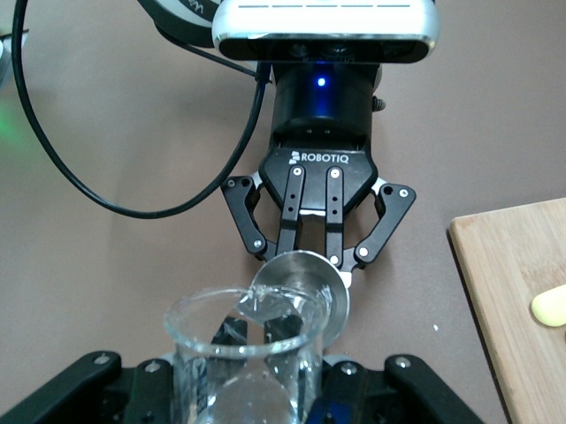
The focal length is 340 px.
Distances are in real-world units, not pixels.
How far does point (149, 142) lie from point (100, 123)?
0.096 meters

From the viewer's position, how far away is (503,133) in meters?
0.325

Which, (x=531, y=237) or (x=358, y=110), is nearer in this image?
(x=358, y=110)

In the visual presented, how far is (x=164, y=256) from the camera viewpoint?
1.165 ft

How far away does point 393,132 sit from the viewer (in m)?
0.353

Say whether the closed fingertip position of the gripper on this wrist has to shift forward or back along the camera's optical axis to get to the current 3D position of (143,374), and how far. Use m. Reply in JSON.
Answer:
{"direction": "back", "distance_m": 0.058}

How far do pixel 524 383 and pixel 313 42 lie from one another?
25.5cm

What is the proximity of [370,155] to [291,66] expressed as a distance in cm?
7.5

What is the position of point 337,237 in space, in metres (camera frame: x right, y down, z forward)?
(0.030, 0.014, 0.197)

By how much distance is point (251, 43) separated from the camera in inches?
6.59

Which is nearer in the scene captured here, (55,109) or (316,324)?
(316,324)

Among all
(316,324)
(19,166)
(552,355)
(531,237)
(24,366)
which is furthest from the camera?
(19,166)

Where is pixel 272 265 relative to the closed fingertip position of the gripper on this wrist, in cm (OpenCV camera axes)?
(0.4, -3.1, 2.3)

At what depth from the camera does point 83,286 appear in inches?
14.29

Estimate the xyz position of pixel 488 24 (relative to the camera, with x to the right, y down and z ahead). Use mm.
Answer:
(230, -214, 384)

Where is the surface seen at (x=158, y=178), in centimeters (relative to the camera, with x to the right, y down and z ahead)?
(-14.8, -4.1, 40.0)

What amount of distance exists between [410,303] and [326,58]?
8.10 inches

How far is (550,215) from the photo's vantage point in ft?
0.876

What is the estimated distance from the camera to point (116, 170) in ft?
1.383

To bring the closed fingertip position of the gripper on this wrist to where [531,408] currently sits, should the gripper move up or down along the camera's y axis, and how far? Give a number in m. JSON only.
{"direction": "down", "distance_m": 0.068}

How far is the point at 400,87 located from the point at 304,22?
0.251 m

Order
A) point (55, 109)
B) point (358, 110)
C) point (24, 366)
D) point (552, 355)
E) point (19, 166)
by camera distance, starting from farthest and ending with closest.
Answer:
point (55, 109), point (19, 166), point (24, 366), point (552, 355), point (358, 110)

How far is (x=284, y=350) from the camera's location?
10.4cm

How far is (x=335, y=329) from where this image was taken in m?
0.183

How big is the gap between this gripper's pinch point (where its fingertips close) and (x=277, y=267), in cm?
3.9

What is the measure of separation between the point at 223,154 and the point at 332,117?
0.709 ft

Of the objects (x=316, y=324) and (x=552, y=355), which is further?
(x=552, y=355)
